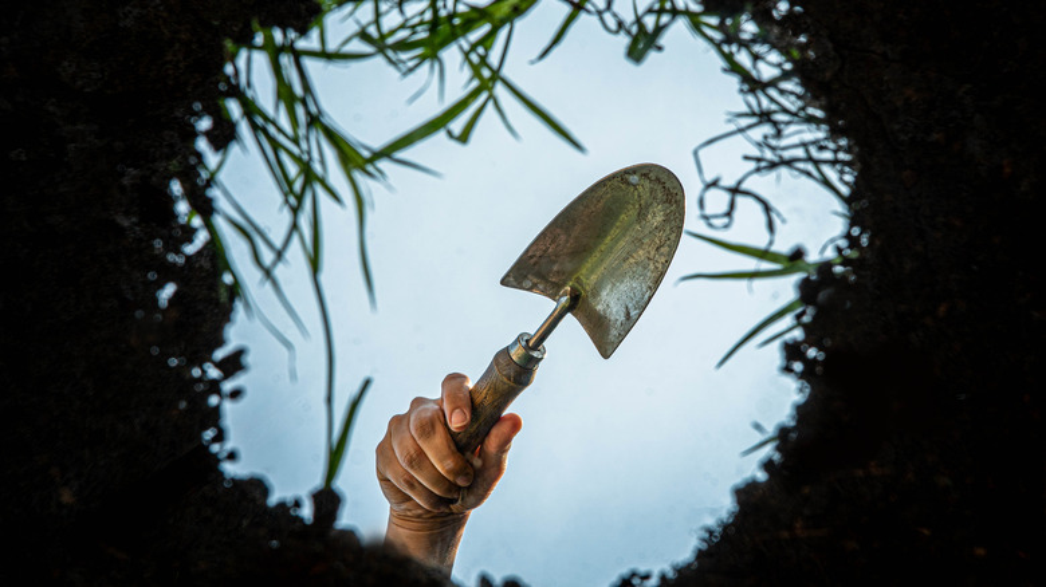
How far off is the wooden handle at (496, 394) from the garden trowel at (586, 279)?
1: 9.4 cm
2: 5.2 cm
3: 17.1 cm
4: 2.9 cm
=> 1
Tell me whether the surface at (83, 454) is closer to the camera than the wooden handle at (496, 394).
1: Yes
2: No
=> 1
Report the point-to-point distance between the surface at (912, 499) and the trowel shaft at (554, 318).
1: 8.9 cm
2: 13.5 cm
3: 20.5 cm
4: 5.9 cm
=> 3
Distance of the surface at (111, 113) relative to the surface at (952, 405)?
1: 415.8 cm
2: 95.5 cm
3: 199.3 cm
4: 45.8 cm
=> 4
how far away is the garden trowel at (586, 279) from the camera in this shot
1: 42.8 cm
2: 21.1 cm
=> 1
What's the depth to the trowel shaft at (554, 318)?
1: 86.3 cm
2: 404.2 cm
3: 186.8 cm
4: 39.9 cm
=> 4
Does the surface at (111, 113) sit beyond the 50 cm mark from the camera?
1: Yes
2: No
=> 2
